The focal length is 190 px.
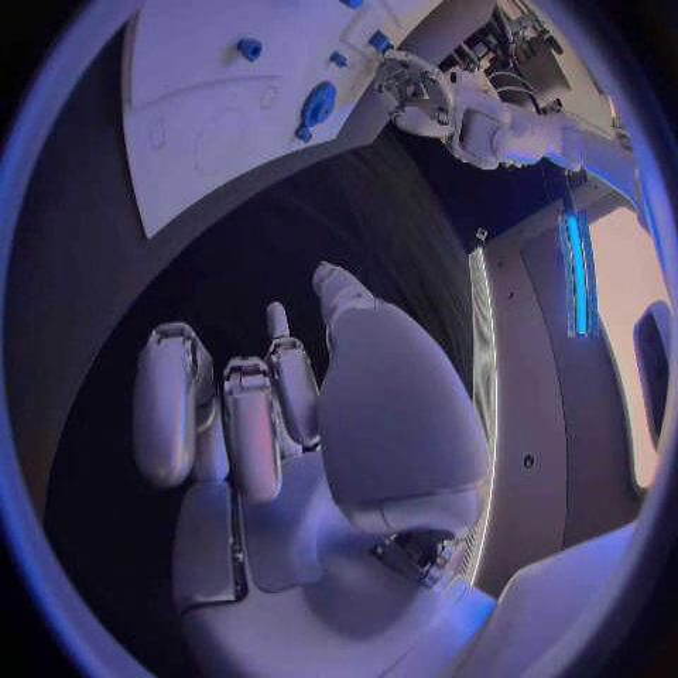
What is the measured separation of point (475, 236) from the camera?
244.2 centimetres

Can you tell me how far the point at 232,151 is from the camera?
15.2 centimetres

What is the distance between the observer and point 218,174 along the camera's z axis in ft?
0.52

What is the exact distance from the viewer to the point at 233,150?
0.498 feet

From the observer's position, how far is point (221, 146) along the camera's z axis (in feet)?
0.43

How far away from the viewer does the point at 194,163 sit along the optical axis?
11.9 cm

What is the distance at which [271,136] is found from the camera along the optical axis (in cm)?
18.3

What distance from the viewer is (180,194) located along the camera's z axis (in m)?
0.13
